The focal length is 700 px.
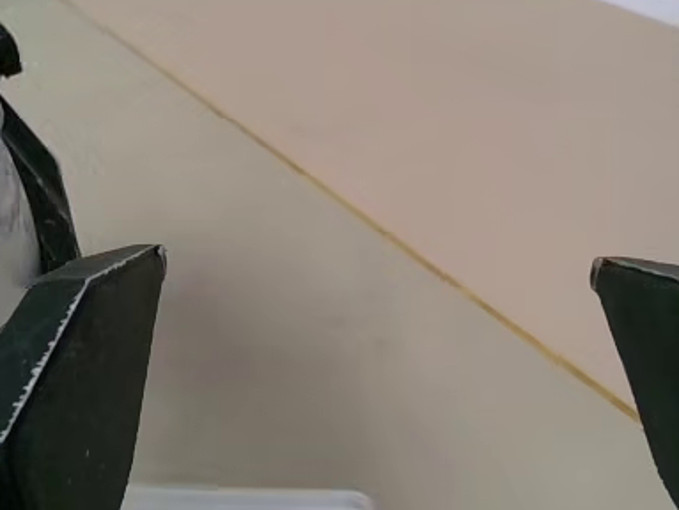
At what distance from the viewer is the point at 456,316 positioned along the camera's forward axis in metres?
0.348

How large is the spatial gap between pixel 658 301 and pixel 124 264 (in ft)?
0.218

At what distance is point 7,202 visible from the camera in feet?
0.396

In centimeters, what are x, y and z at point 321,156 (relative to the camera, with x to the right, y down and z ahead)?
(-1.1, -6.3, 44.6)

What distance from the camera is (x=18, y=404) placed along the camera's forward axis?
61mm

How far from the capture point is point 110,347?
0.080 m

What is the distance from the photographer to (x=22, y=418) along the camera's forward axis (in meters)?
0.061

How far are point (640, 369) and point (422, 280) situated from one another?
0.273 metres

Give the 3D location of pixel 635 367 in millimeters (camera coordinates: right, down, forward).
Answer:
(39, 15, 94)

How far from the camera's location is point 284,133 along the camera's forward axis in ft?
1.524

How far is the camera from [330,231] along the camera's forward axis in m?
0.393

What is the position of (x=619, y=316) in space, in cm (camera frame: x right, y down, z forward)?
(3.8, 0.8, 9.8)

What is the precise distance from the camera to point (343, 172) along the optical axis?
43.3 cm

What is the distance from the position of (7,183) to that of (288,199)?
295 mm

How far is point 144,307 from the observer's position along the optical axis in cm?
9.6

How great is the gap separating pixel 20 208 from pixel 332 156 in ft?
1.077
